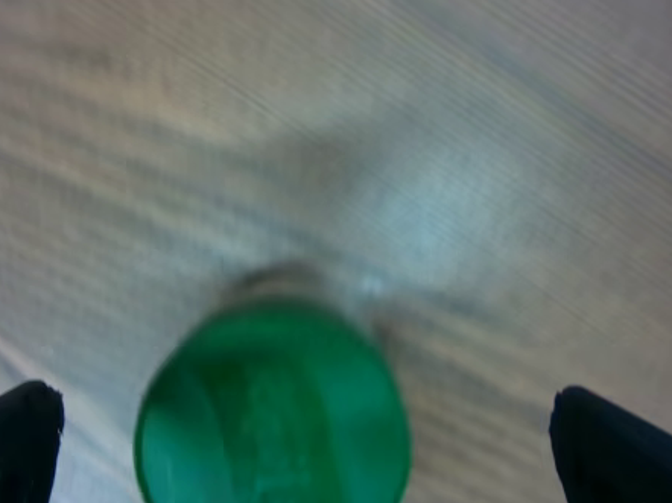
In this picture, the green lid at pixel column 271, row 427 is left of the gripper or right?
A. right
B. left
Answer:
B
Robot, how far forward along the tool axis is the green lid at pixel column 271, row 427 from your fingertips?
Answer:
1.2 cm
